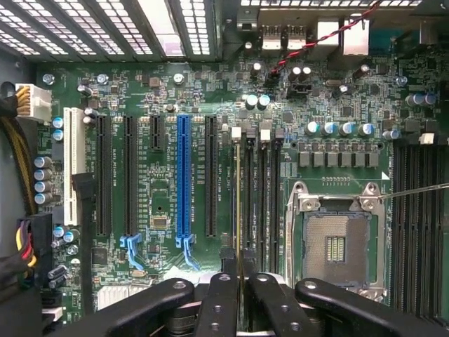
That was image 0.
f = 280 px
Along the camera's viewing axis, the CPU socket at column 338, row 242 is 21.2 cm out.
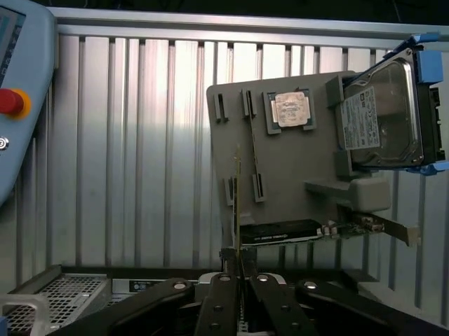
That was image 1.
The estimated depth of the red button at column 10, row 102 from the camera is 30.9 cm.
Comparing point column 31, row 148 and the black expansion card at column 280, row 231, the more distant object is point column 31, row 148.
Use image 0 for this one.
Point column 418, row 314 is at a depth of 21.1 cm.
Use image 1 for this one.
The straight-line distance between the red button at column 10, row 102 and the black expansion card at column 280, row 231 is 33.6 cm.
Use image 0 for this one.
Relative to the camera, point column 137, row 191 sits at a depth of 21.3 cm.
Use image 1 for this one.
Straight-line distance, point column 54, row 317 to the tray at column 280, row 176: 29.4 cm.
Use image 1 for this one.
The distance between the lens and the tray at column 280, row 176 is 36.8 cm.
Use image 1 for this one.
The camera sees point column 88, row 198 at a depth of 36.6 cm.
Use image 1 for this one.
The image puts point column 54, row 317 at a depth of 26.3 cm.
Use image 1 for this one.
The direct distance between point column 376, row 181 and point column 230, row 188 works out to 17.5 cm.
